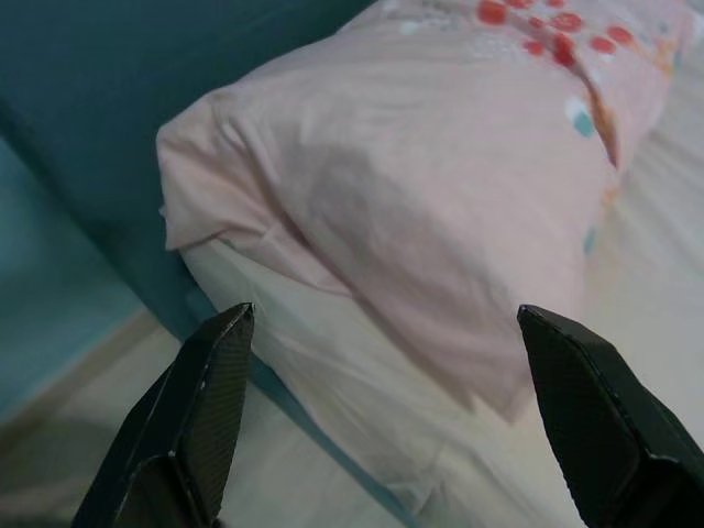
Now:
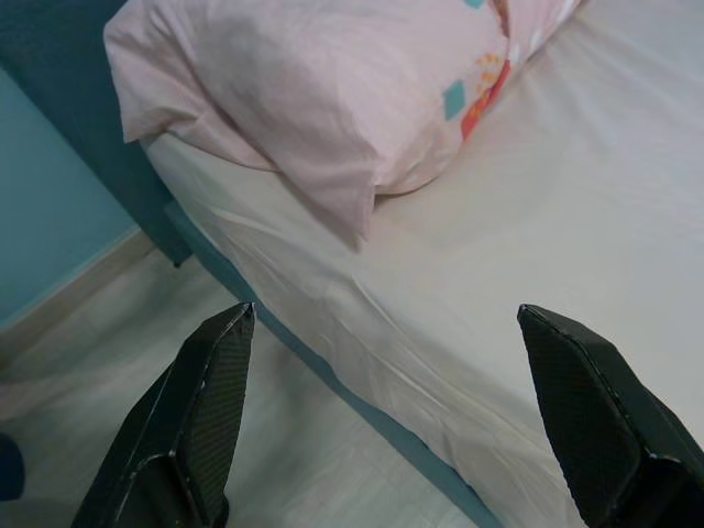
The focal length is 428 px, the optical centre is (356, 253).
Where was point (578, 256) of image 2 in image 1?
out of view
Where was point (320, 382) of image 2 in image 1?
[352, 482]
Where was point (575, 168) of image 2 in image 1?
[695, 312]
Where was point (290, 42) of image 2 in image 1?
[419, 188]
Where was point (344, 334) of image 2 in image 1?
[448, 497]
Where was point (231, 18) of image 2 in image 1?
[333, 145]
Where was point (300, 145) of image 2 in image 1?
[421, 300]
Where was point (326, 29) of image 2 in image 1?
[457, 173]
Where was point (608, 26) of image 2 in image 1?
[683, 139]
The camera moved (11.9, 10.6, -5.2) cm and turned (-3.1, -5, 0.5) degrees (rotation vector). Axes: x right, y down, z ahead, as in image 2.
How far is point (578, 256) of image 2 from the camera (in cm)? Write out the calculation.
Match in image 1: out of view, so can't triangulate
Depth ≈ 33.9 cm
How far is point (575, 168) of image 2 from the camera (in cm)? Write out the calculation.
Match in image 1: (695, 312)
Lens distortion: small
With the camera's turn undone = (695, 312) rotated by (3.1, 5, -0.5) degrees = (759, 289)
Disparity in x = 759 - 575 = 184 px
Pixels from centre = 759 - 356 = 403 px
Depth = (focal length × move right - pixels from centre × move ahead) / disparity = (428 × 11.9 - 403 × (-5.2)) / 184 = (5093.2 - (-2095.6)) / 184 = 7188.8 / 184 = 39.1 cm
